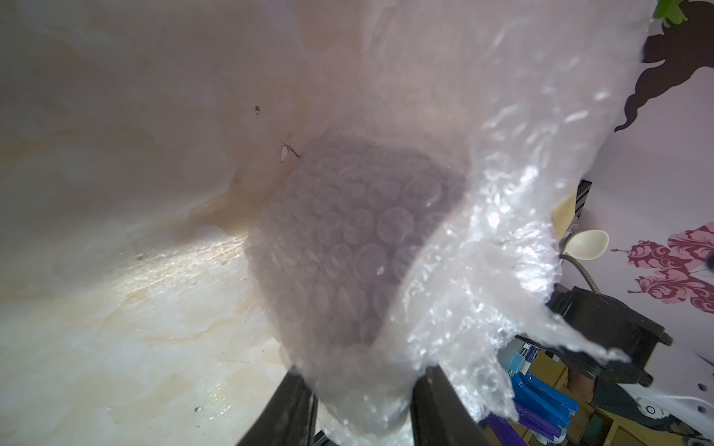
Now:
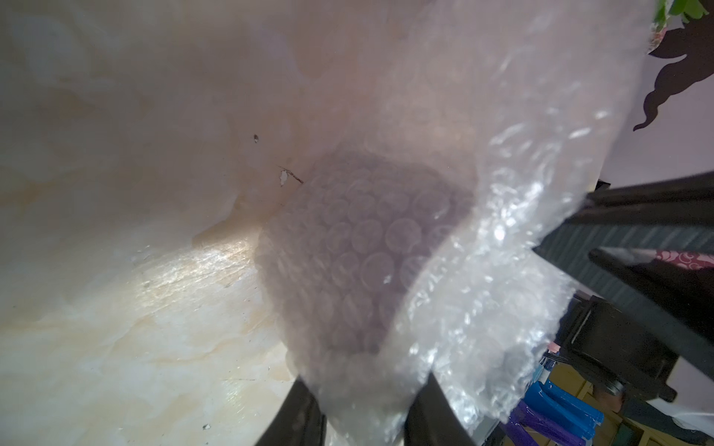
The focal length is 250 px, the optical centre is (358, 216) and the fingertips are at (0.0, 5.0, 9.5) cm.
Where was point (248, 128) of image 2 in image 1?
[250, 99]
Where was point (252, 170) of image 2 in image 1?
[252, 144]
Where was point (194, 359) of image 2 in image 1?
[187, 338]
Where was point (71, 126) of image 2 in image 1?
[65, 81]
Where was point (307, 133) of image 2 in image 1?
[309, 109]
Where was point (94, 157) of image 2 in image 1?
[88, 117]
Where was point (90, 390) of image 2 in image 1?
[78, 367]
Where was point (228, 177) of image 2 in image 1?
[227, 150]
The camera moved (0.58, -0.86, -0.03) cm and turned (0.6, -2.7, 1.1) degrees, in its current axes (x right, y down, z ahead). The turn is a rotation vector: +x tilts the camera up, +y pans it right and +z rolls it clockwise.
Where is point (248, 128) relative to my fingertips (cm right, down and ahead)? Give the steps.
Match in image 1: (250, 99)
Lens distortion: small
Without the rotation = (250, 99) rotated by (-0.6, 2.7, -1.1) degrees = (262, 106)
Disparity in y = 106 - 128 = -22 px
Pixels from centre = 106 - 216 = -110 px
Depth = (focal length * move down - pixels from centre * move ahead) / disparity = (250 * (-0.86) - (-110) * (-0.03)) / (-22) = (-215 - 3.3) / (-22) = -218.3 / (-22) = 9.9 cm
Right of the camera ~ -4.3 cm
Down from the camera ~ -3.3 cm
Offset = (right, down, depth) - fingertips = (-4.3, -3.3, 9.9) - (0.0, 5.0, 9.5) = (-4.3, -8.3, 0.4) cm
Between the fingers? no
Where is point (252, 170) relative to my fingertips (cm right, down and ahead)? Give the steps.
Match in image 1: (252, 144)
Lens distortion: small, but non-square pixels can throw off triangulation
Depth by eye ~ 11.2 cm
Right of the camera ~ -4.8 cm
Down from the camera ~ -1.9 cm
Offset = (right, down, depth) - fingertips = (-4.8, -1.9, 11.2) - (0.0, 5.0, 9.5) = (-4.8, -6.9, 1.7) cm
Between the fingers? no
